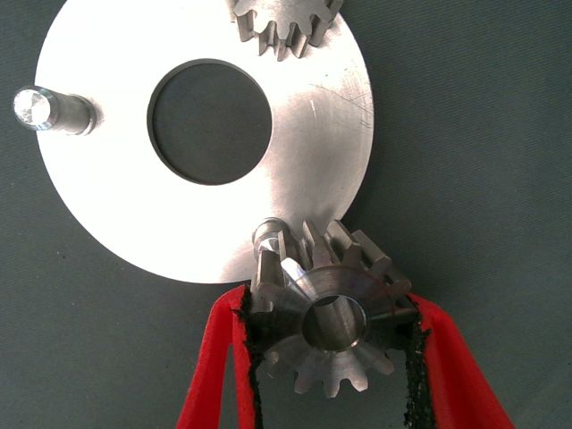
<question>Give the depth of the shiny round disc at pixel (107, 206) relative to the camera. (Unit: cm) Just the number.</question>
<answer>13.9</answer>
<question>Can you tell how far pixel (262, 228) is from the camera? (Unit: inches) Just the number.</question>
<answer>5.6</answer>
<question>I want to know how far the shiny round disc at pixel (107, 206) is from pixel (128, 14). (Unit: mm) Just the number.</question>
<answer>73</answer>
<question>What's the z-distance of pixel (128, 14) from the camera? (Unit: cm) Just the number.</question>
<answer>12.7</answer>
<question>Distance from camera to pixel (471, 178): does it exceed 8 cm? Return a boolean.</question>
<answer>true</answer>
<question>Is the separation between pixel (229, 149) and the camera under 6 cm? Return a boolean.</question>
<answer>false</answer>
